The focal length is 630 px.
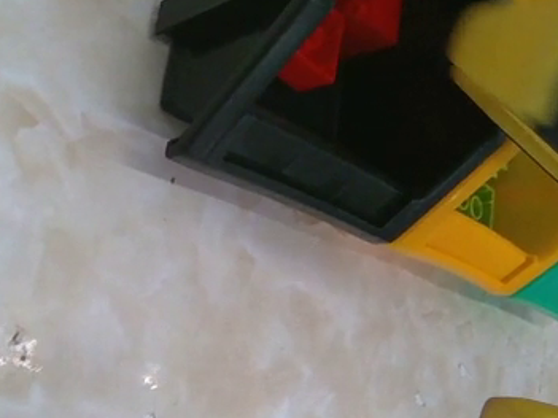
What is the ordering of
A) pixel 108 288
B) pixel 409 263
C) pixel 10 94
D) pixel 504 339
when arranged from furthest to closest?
pixel 504 339 > pixel 409 263 > pixel 108 288 > pixel 10 94

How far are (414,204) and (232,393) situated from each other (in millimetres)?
103

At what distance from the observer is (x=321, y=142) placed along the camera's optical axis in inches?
8.81

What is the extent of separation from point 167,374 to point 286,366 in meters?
0.064

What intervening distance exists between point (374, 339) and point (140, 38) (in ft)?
0.607

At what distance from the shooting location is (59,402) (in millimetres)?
187

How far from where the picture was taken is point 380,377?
318mm

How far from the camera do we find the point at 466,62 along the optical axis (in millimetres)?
173

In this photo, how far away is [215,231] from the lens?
0.794 ft

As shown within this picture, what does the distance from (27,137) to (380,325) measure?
0.203m

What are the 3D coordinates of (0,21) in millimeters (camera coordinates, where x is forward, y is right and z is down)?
(181, -85, -57)

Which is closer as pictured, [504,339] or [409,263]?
[409,263]

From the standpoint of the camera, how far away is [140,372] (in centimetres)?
21.1

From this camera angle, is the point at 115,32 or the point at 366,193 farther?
the point at 366,193

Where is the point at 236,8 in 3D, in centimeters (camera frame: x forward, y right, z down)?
(19.3, -1.3, -6.2)

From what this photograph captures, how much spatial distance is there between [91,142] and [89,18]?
0.043 meters

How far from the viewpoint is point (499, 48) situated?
16.5 cm

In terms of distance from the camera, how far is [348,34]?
0.920ft

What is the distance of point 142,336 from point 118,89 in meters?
0.086

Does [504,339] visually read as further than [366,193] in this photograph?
Yes

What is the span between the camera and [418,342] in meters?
0.348

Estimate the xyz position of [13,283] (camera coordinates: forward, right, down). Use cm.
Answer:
(17.8, -7.9, 2.2)

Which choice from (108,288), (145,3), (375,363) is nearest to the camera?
(108,288)
